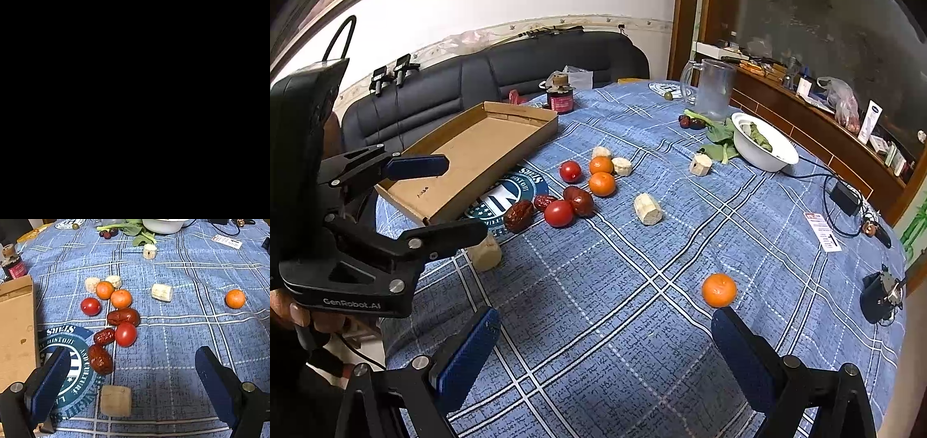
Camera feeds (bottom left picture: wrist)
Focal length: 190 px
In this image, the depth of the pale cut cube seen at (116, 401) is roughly 180 mm.
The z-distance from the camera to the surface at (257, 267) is 347 mm.
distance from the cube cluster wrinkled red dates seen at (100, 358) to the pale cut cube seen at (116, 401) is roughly 59 mm
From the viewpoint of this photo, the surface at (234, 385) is 77 mm away.
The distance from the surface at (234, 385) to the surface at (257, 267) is 391 mm.
